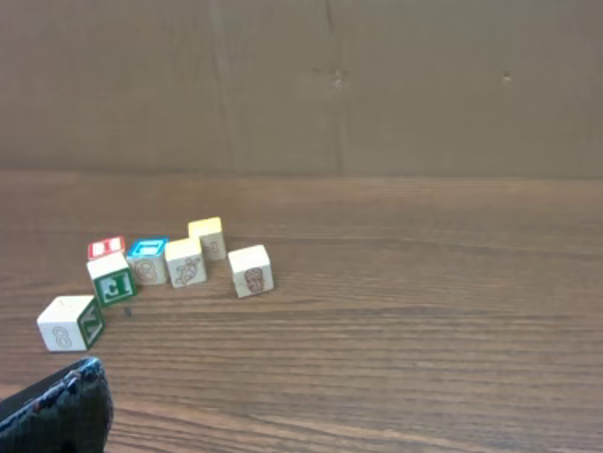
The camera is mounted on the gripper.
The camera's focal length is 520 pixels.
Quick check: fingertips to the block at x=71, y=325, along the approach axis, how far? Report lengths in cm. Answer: Approx. 23.3 centimetres
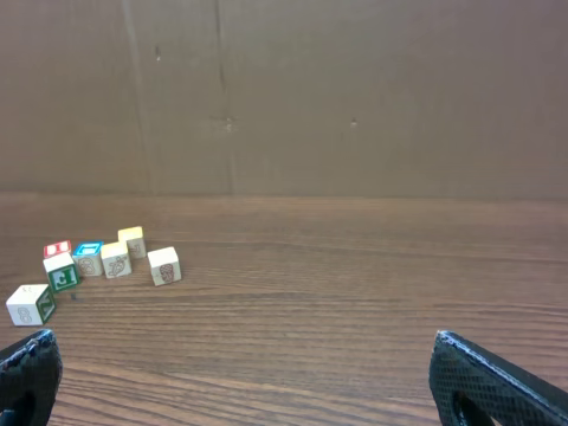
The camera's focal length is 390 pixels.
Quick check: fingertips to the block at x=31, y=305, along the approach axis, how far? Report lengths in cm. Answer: Approx. 23.2 centimetres
